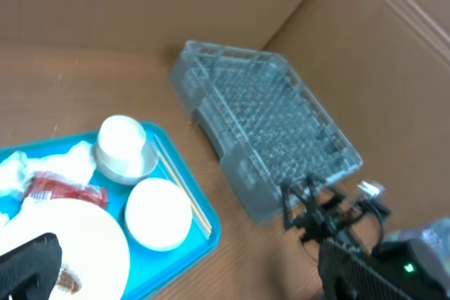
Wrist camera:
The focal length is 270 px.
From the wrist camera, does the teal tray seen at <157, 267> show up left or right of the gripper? Left
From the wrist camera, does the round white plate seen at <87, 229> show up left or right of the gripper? Left
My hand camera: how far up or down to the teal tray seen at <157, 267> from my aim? Down: 12.3 inches
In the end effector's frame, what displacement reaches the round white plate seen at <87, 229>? Left: 6.7 inches, then down: 9.4 inches, then forward: 10.6 inches
